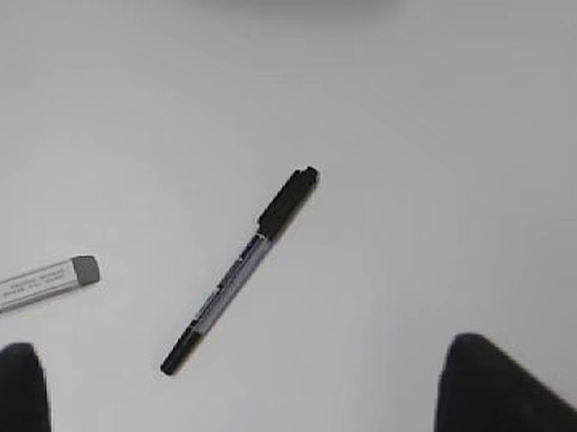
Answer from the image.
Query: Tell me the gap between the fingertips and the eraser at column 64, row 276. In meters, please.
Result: 0.316 metres.
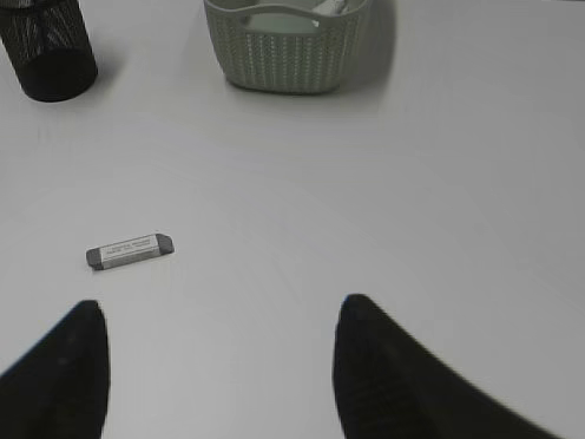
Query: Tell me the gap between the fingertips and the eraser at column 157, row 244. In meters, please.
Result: 0.318 metres.
